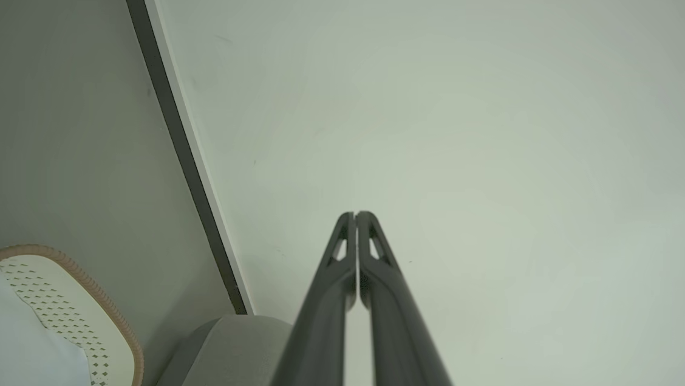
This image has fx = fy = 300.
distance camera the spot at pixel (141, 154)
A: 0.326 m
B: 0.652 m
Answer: B
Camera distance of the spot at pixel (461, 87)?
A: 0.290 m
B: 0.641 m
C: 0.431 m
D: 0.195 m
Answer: B
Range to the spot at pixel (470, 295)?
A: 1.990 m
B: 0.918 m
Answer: B
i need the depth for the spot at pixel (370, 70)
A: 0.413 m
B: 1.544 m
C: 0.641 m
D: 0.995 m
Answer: C
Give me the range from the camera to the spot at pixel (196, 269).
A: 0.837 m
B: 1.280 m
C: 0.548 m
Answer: A
